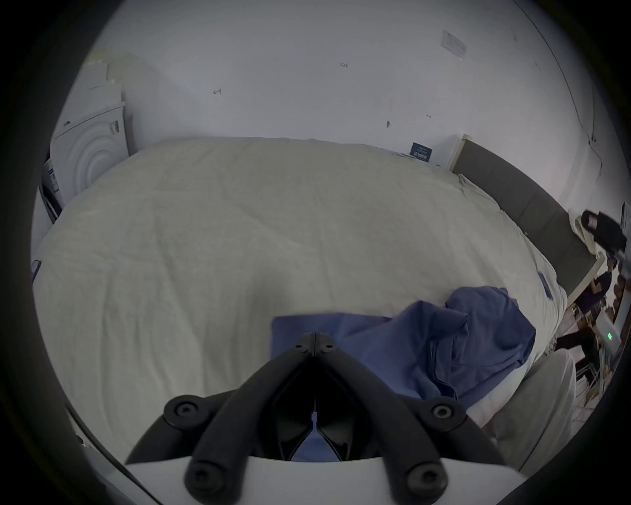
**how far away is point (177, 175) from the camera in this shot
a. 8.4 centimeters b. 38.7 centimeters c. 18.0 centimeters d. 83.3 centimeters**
b

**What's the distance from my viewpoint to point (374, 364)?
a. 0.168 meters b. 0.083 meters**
a

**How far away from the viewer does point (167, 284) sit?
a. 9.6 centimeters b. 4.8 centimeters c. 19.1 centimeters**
c

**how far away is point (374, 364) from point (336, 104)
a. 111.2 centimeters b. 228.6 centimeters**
a

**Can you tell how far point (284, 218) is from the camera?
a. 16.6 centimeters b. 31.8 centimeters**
b

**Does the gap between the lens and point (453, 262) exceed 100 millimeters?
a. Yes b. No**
a

